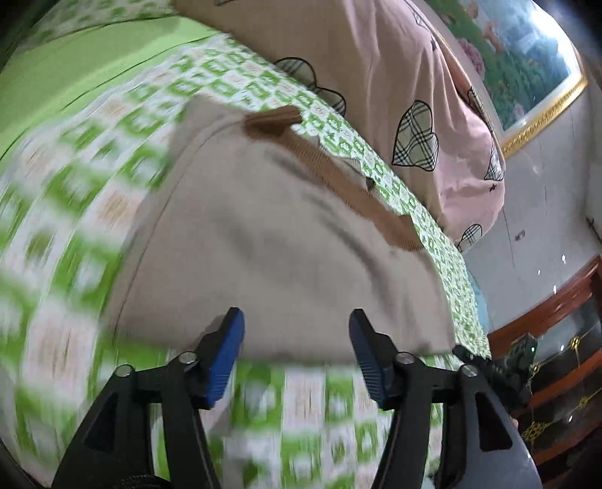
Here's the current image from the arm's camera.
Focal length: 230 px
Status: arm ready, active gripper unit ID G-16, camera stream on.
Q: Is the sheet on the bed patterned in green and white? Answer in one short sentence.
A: Yes, the sheet has a green and white pattern.
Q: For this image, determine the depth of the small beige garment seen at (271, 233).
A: Roughly 18.6 cm from the viewpoint.
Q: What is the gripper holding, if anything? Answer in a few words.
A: Nothing, its fingers are apart
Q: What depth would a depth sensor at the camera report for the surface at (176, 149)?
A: 17.2 cm or so.
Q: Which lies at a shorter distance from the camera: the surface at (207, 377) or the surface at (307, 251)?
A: The surface at (207, 377) is closer.
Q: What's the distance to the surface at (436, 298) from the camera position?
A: Depth: 36.4 cm.
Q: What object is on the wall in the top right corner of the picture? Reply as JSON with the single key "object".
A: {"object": "framed picture"}
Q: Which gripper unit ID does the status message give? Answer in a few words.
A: G-16
